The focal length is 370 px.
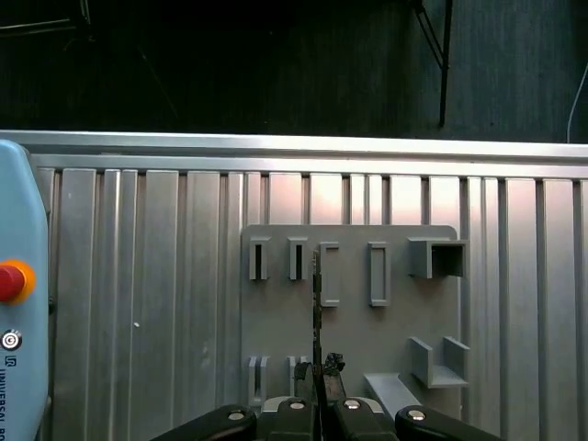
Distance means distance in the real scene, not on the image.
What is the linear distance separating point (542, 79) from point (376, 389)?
1.391 meters

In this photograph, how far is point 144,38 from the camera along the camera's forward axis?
1.189 metres

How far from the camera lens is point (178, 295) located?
0.345 metres

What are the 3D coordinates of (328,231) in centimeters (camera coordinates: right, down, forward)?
(3.4, 0.6, 34.8)

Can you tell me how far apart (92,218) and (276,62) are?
1019 millimetres

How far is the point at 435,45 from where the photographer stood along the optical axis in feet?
3.794

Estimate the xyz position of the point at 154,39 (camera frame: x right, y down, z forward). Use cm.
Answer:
(-45.5, -61.2, 119.0)

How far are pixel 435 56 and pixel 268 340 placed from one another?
122.7 centimetres

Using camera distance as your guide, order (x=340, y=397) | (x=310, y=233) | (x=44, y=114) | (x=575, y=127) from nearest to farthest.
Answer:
(x=340, y=397) → (x=310, y=233) → (x=44, y=114) → (x=575, y=127)

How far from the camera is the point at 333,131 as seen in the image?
1193 millimetres

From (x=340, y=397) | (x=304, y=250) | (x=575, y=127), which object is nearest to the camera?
(x=340, y=397)

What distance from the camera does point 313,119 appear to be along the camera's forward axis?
3.913 feet

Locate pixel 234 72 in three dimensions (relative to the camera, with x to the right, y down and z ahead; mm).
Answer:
(-191, -504, 1193)

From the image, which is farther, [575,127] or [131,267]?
[575,127]

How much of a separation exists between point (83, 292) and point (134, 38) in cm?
113.4

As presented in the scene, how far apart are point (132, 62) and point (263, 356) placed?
1177 millimetres

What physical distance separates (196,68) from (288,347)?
1101 millimetres

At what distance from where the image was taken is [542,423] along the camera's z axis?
358 millimetres

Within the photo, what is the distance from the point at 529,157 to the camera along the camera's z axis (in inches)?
14.45

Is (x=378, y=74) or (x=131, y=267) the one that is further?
(x=378, y=74)

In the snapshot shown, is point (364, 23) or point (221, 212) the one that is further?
point (364, 23)

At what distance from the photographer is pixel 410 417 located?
104mm

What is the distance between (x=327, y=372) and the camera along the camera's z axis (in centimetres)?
15.0
